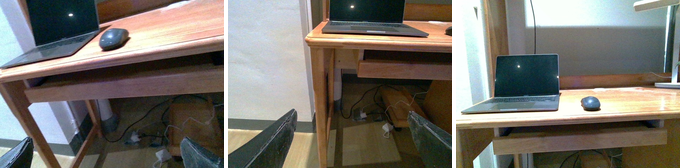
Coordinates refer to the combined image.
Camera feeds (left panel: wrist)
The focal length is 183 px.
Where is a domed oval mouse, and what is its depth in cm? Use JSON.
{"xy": [113, 38], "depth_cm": 38.7}
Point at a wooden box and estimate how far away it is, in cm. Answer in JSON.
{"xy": [194, 124], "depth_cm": 99.3}
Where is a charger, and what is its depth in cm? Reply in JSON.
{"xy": [161, 155], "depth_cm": 100.6}
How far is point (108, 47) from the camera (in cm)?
39.7
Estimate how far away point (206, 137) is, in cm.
89.6
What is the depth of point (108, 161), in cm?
111.1
